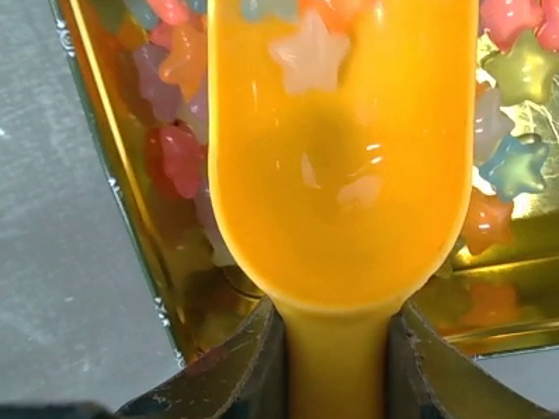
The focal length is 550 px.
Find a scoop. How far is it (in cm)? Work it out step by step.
Pixel: (316, 200)
Edge pixels: (218, 220), (461, 220)
Apparent size = 461 − 218 = 243 px
Real size ≈ 5.1 cm
Distance = focal length × real size ÷ apparent size = 550 × 5.1 ÷ 243 = 11.5 cm
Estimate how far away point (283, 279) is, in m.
0.11
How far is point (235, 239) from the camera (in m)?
0.12
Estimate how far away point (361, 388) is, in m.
0.12
